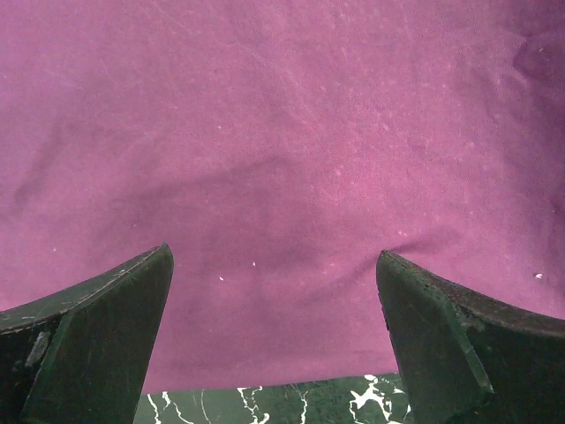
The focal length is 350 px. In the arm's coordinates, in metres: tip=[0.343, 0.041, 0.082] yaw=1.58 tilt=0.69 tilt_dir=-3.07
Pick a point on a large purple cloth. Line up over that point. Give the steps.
Large purple cloth: pixel (285, 140)
Spot straight below the gripper: (280, 225)
Gap right in the image ≈ 0.003 m
Gap up in the image ≈ 0.051 m
Image right, in the arm's axes = (cos(yaw), sin(yaw)) = (cos(1.58), sin(1.58)) = (-0.009, 1.000)
Image up, in the arm's axes = (-sin(yaw), cos(yaw)) = (-1.000, -0.009)
Move = gap right × image right + gap up × image up = 0.003 × (-0.009, 1.000) + 0.051 × (-1.000, -0.009) = (-0.051, 0.003) m
Target = tip + move = (0.343, 0.041) + (-0.051, 0.003) = (0.292, 0.044) m
Distance to move = √((-0.051)² + 0.003²) = 0.051 m
Lined up before the move (within 0.02 m)? 0.051 ≥ 0.02, so no
